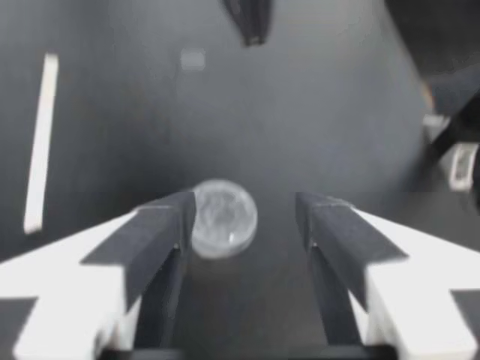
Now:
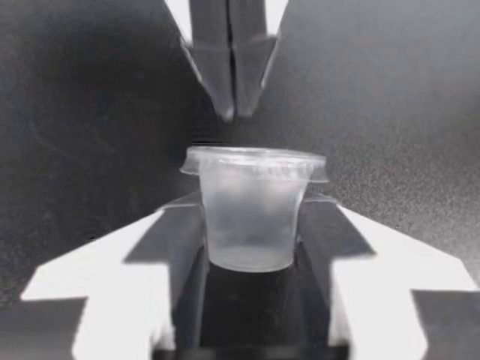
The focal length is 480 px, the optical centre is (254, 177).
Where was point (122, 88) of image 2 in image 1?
[156, 184]
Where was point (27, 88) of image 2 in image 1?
[107, 186]
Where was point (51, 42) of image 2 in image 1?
[119, 165]
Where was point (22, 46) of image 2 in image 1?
[104, 167]
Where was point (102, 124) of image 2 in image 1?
[147, 200]
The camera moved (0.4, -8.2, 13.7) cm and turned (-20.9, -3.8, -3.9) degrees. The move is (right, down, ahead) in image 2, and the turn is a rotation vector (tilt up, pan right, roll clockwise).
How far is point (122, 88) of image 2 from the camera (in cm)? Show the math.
Match in image 1: (156, 184)
Lens distortion: small
With the camera's turn undone = (156, 184) rotated by (20.9, 3.8, 3.9) degrees = (190, -3)
Parallax in y = -3 - 88 = -91 px
Pixels from centre = -3 - 177 = -180 px
Depth = (focal length * move down - pixels from centre * move ahead) / parallax = (480 * (-8.2) - (-180) * 13.7) / (-91) = (-3936 - (-2466)) / (-91) = -1470 / (-91) = 16.2 cm
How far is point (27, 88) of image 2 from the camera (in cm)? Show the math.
Match in image 1: (107, 186)
Lens distortion: small
With the camera's turn undone = (107, 186) rotated by (20.9, 3.8, 3.9) degrees = (139, -4)
Parallax in x = 139 - 27 = 112 px
Pixels from centre = 139 - 254 = -115 px
Depth = (focal length * move right - pixels from centre * move ahead) / parallax = (480 * 0.4 - (-115) * 13.7) / 112 = (192 - (-1575.5)) / 112 = 1767.5 / 112 = 15.8 cm
